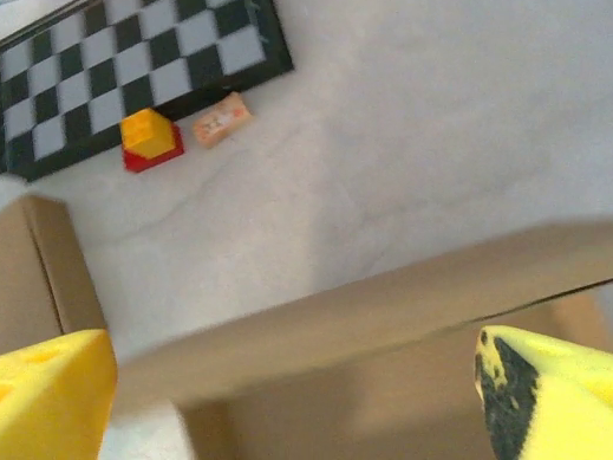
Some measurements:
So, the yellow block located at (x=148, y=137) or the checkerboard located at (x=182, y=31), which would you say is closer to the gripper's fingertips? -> yellow block
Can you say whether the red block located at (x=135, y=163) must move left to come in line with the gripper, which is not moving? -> no
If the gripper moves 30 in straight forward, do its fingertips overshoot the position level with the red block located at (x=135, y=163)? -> yes
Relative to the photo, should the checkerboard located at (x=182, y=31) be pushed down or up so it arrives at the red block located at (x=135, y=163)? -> down
